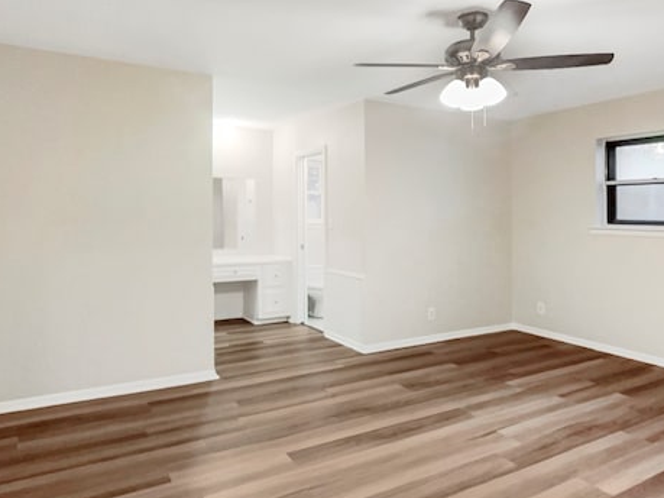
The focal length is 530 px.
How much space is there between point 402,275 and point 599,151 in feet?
7.69

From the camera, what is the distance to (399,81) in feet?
15.1

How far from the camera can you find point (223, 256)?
697 cm

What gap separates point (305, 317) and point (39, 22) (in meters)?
4.31

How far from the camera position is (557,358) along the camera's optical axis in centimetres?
491

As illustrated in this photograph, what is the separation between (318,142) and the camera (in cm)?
611

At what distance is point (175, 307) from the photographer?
4383 millimetres

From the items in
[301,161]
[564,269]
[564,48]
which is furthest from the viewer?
[301,161]

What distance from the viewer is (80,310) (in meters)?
4.05

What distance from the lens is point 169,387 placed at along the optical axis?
14.2ft

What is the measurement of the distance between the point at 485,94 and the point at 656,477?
2.30m

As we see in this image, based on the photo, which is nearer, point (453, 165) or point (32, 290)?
point (32, 290)

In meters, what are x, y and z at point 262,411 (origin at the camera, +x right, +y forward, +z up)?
(-0.49, 3.74, -1.15)

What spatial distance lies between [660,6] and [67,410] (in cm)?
453

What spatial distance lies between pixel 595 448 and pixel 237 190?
534cm

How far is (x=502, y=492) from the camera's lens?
8.21 ft

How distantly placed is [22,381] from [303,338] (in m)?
2.82

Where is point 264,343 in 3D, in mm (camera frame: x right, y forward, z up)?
(-726, 5786, -1032)

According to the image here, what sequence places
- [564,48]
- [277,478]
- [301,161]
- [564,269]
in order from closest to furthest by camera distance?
[277,478], [564,48], [564,269], [301,161]

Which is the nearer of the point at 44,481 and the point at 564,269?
the point at 44,481

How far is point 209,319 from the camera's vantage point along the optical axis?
4.51 metres

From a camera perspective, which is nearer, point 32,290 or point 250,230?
point 32,290

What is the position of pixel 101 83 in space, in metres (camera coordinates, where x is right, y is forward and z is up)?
(-1.65, 4.12, 1.19)
